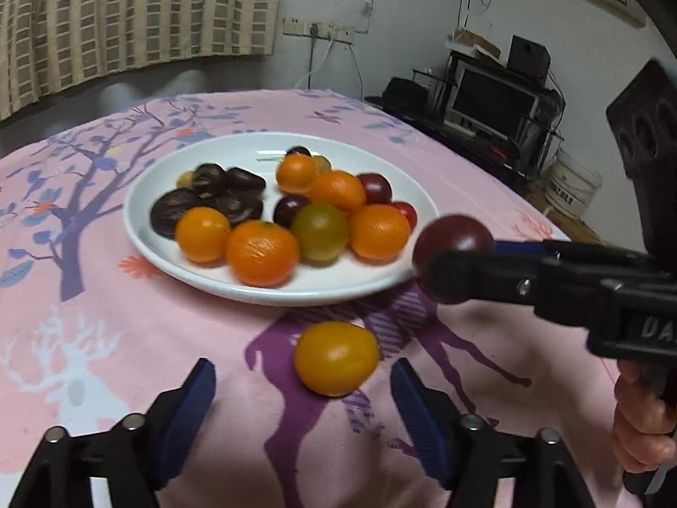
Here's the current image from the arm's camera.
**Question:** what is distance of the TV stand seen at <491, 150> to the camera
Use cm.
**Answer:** Around 83.2 centimetres

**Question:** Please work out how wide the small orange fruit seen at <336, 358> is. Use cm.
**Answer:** Around 3.8 centimetres

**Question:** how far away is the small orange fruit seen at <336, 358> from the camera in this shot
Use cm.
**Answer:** Around 12.5 centimetres

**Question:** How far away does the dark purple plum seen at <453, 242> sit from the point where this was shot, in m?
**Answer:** Around 0.108 metres

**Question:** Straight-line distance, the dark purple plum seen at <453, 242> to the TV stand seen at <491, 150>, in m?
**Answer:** Around 1.080 metres

